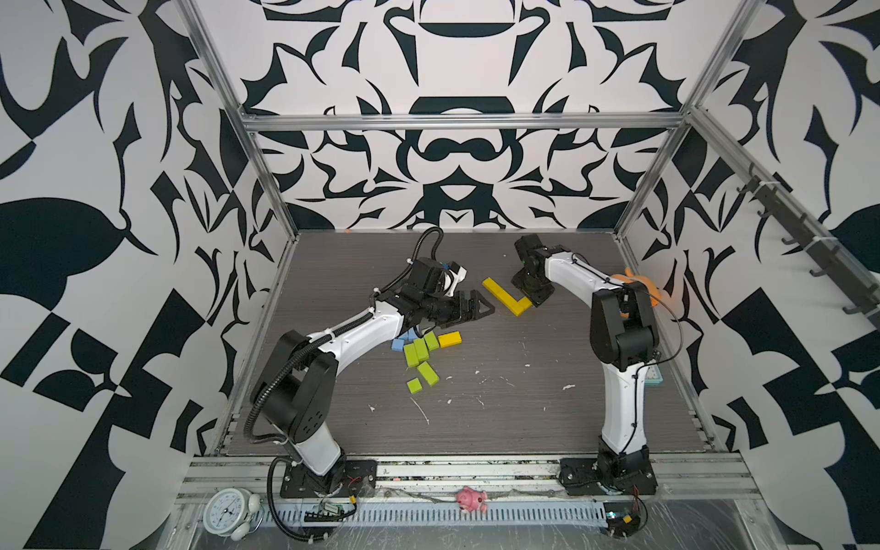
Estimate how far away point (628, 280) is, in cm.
99.1
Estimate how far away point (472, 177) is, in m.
1.11
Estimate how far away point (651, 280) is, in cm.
105.1
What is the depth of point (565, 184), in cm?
114.0
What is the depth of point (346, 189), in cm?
113.8
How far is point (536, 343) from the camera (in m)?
0.97
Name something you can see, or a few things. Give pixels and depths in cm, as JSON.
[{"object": "green block", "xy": [425, 369], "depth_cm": 90.2}, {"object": "yellow block", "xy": [445, 340], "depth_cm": 95.7}, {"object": "small green cube", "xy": [414, 384], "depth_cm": 88.0}, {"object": "green block upright pair", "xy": [415, 353], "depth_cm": 93.1}]
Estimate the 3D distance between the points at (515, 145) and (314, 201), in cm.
68.0
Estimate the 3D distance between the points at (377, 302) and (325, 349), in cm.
16.3
